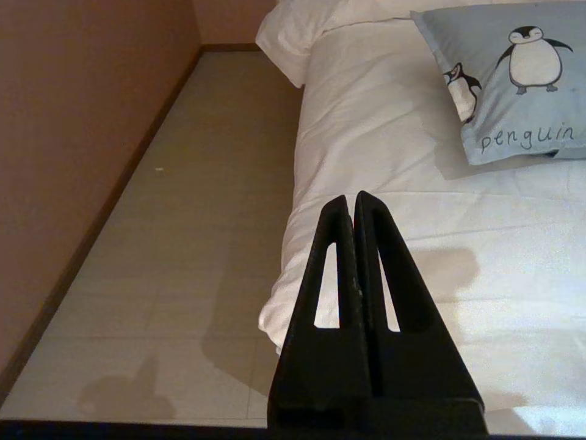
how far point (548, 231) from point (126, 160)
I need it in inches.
about 56 in

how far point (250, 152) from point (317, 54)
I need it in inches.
about 27 in

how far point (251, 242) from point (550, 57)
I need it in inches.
about 36 in

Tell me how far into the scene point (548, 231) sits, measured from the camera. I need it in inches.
about 17 in

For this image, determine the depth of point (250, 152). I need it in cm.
about 156 cm

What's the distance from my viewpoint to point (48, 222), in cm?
about 110 cm

